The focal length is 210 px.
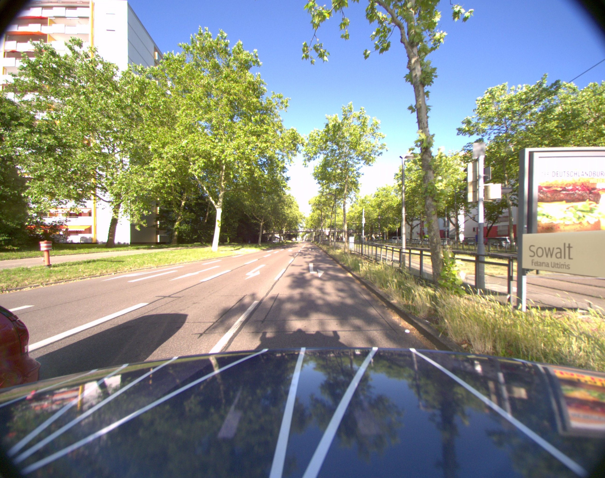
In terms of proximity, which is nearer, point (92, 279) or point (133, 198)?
point (92, 279)

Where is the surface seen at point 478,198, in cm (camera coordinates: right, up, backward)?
(464, 114, -564)

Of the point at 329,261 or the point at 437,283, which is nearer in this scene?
the point at 437,283

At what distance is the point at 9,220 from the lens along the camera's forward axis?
13.6m

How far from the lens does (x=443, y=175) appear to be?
421 cm

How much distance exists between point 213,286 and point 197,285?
33.1 inches

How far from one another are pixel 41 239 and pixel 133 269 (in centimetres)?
1261

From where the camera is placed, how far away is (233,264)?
15.3m

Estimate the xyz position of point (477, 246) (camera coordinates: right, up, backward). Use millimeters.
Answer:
(4575, -122, -5598)

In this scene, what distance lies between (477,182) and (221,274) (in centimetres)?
1086

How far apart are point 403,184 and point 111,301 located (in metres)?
10.3

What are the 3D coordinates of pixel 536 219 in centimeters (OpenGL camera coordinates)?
(345, 33, -314)

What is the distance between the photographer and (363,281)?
24.4ft

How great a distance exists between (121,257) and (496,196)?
19405 millimetres

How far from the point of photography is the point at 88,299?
21.6 ft

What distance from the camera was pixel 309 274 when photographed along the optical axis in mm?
10176

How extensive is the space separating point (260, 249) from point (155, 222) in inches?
980

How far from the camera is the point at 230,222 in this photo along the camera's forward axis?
151 ft

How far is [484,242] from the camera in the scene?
548cm

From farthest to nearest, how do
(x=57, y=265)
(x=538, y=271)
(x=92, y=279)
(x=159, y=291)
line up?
(x=57, y=265) > (x=92, y=279) > (x=159, y=291) > (x=538, y=271)

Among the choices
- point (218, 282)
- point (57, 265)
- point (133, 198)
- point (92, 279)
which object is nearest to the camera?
point (218, 282)

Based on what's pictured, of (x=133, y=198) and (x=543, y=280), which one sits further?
(x=133, y=198)

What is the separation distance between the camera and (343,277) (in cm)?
900
